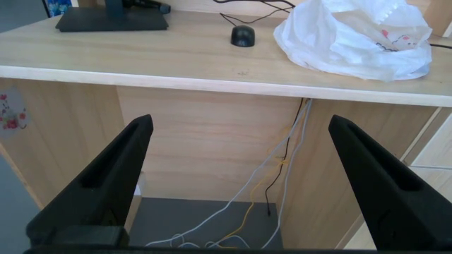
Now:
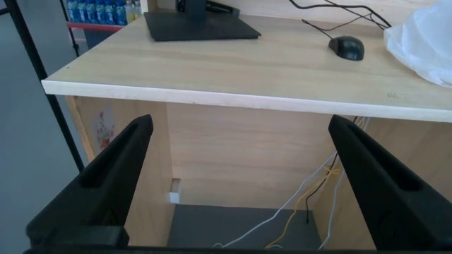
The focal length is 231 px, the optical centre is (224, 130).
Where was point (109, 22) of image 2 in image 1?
hidden
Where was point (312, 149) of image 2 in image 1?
[263, 142]
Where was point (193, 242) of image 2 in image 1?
[153, 231]
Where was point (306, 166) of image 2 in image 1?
[260, 159]
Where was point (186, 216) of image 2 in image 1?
[150, 207]
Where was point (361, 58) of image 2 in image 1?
[251, 45]
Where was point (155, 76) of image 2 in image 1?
[33, 59]
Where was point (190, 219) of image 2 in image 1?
[153, 210]
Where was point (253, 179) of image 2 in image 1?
[212, 171]
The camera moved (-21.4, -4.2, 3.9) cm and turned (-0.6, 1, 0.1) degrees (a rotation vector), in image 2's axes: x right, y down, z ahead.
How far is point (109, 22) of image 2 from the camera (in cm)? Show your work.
Match in image 1: hidden, so can't triangulate
Depth by eye: about 145.1 cm
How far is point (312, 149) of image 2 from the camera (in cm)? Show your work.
Match in image 1: (263, 142)
Lens distortion: small
Without the rotation = (263, 142) rotated by (0.6, -1, -0.1) degrees = (259, 139)
Parallax in x = 259 - 312 = -53 px
Pixels from centre = 259 - 224 = 35 px
Depth = (focal length * move right - pixels from centre * move ahead) / parallax = (231 * (-21.4) - 35 * 3.9) / (-53) = (-4943.4 - 136.5) / (-53) = -5079.9 / (-53) = 95.8 cm
